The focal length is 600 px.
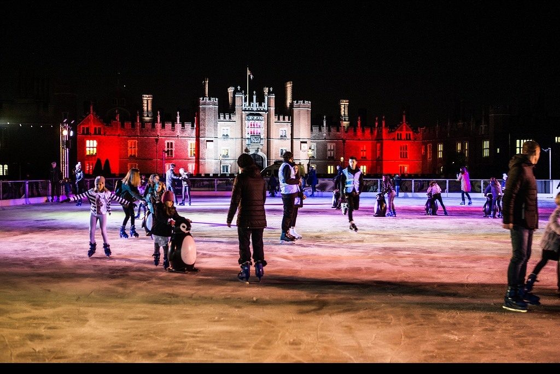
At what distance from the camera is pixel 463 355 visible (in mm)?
4324

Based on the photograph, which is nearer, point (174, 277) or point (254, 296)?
point (254, 296)

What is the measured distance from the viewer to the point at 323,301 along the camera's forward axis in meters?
6.21

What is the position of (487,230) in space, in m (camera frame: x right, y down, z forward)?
(4.79, 1.01, 13.82)

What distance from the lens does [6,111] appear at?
5359 cm

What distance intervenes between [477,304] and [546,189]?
28226mm

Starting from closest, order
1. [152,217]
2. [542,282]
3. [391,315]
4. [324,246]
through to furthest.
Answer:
[391,315] < [542,282] < [152,217] < [324,246]

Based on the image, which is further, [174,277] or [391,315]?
[174,277]

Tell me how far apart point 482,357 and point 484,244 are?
725 cm

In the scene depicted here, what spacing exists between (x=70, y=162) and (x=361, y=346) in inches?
1073

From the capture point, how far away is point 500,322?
17.4 ft

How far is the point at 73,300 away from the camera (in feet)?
20.7

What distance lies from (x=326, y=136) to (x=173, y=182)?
151 feet

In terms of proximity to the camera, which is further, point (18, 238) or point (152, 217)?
point (18, 238)

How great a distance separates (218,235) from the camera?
495 inches

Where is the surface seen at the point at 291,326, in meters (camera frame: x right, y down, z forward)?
(0.10, 1.21, 5.20)

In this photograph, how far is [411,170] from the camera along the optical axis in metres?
64.2

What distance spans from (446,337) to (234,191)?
3234mm

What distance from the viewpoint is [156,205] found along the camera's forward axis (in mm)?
8172

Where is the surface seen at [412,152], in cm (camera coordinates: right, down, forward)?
(1431, -372, 6456)

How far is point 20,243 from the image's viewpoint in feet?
36.8

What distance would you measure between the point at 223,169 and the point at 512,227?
5359cm

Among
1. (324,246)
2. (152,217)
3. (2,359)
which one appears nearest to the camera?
(2,359)
